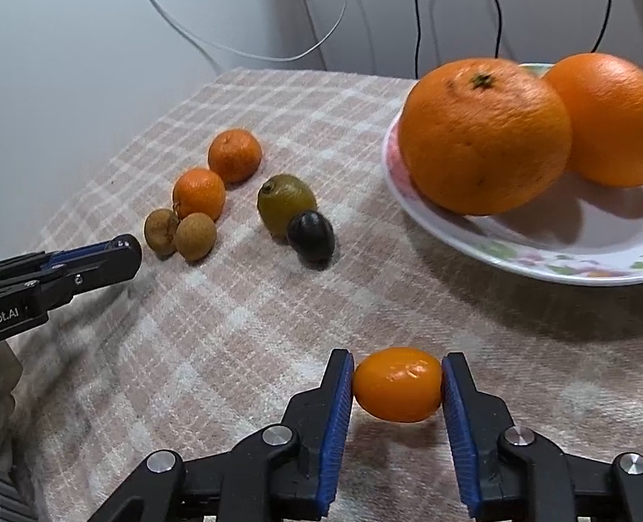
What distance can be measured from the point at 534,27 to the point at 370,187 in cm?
31.8

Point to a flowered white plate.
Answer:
(608, 245)

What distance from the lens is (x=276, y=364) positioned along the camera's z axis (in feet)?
0.521

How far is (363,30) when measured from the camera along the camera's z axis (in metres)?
0.496

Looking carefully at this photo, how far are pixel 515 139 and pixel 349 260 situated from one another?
97 mm

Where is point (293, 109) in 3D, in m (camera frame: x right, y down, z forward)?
(-0.028, -0.131, 0.318)

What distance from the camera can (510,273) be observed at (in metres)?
0.149

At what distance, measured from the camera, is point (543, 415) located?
0.355ft

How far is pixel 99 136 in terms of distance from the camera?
396 millimetres

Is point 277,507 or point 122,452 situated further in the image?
point 122,452

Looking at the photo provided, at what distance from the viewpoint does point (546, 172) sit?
123mm

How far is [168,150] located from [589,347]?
379mm

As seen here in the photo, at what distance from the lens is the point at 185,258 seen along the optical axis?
0.222 metres

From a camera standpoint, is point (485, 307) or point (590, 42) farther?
point (590, 42)

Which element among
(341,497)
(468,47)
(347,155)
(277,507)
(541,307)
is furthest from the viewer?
(468,47)

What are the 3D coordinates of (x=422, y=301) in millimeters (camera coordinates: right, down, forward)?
(42, 17, 157)

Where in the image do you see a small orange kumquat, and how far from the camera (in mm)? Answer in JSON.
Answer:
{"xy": [396, 384], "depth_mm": 103}

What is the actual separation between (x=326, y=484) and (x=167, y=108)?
0.497 metres

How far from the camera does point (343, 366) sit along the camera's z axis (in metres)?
0.108
